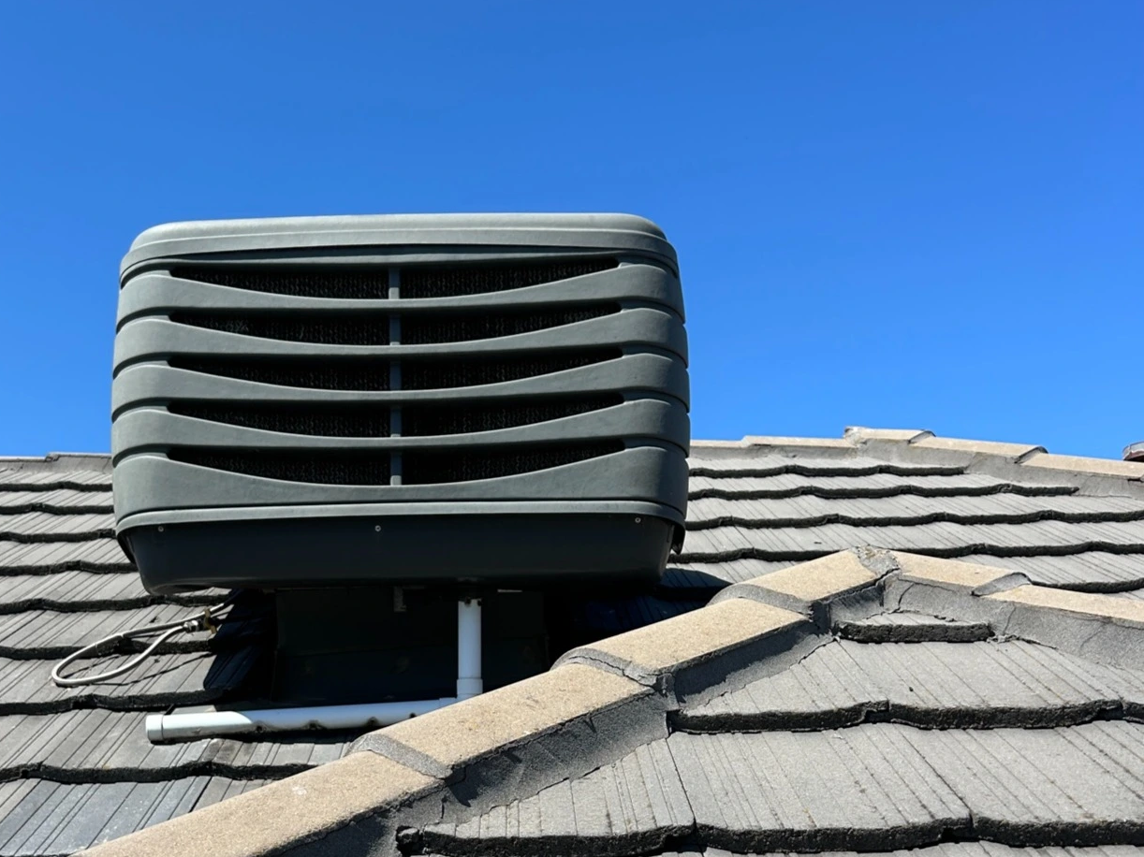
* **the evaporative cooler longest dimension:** 1.07 meters
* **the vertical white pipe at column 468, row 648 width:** 0.04 meters
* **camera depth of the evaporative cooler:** 2.56 meters
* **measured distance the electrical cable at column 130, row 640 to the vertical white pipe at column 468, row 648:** 0.85 meters
